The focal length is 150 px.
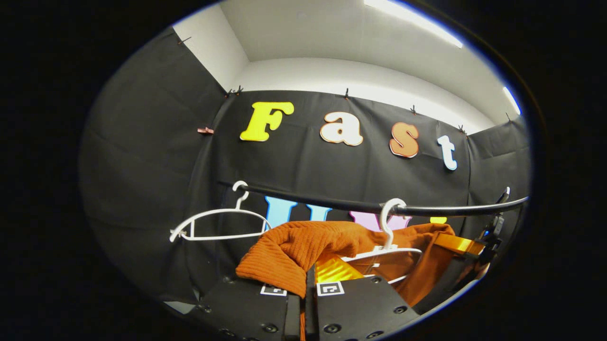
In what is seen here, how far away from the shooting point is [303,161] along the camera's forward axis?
0.749 m

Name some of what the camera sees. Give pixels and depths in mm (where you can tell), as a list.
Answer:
- orange garment (303, 244): 98 mm
- white hanger (392, 249)

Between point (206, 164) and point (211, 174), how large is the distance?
0.080 m

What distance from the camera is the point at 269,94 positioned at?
3.179 ft

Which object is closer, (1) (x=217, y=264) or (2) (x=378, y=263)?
(2) (x=378, y=263)

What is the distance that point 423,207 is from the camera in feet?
0.536

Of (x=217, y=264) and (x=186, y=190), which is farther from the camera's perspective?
(x=186, y=190)

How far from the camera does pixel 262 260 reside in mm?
77

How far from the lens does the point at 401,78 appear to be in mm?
1297

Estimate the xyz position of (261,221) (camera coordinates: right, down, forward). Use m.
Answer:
(-0.210, 0.277, 0.700)

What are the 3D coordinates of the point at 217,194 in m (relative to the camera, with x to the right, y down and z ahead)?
(-0.480, 0.136, 0.746)

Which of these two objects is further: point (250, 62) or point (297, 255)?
point (250, 62)

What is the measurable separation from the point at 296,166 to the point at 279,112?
0.431 meters

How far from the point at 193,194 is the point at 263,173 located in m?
0.465

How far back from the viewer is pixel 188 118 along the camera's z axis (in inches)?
26.50

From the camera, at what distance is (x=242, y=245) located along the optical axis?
664mm

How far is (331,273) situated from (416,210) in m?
0.166

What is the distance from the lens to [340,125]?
791 millimetres
